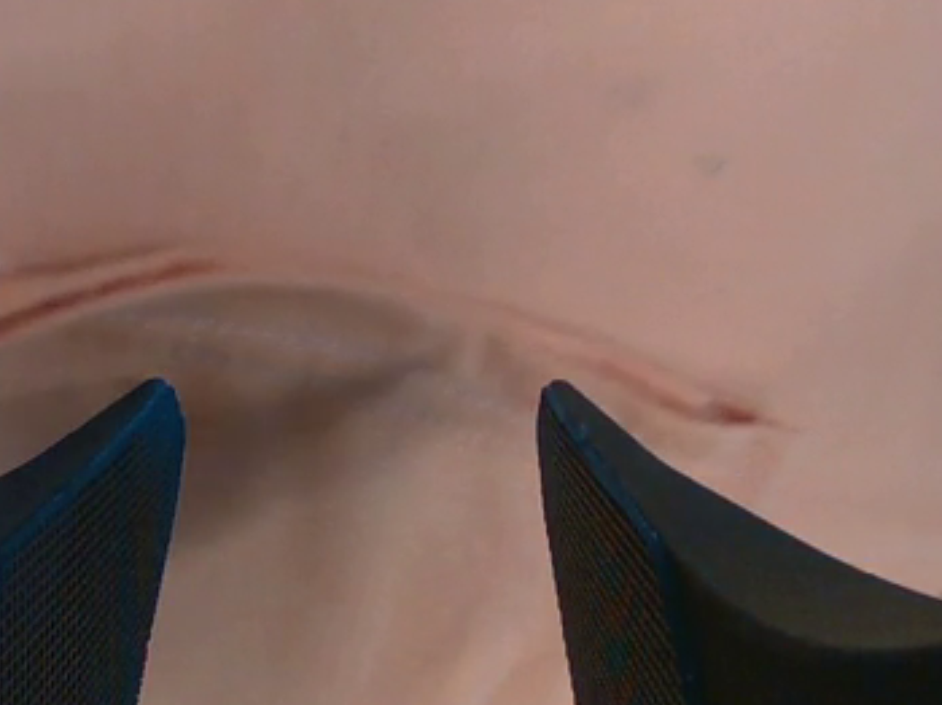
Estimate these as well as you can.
What's the forward offset of the cloth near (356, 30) from the fingertips along the tool axis?
I'd say 4.1 centimetres.
